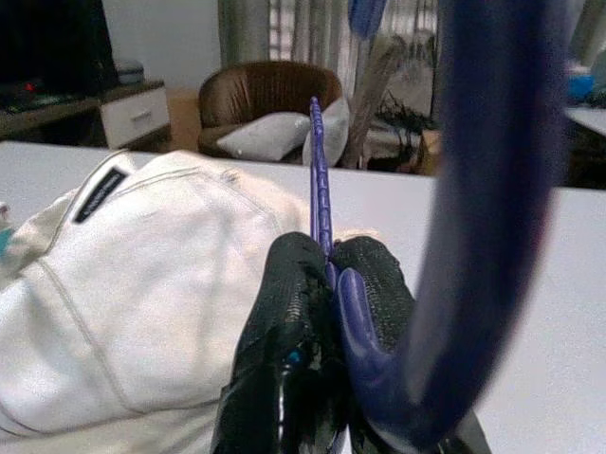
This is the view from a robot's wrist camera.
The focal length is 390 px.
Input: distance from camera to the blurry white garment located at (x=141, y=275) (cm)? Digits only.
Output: 20.7
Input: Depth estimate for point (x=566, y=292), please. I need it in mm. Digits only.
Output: 347
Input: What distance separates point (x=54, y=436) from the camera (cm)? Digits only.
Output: 17.1
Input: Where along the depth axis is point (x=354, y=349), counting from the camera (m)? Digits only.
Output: 0.064
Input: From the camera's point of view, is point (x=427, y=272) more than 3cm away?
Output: yes
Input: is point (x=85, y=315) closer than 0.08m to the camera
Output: no
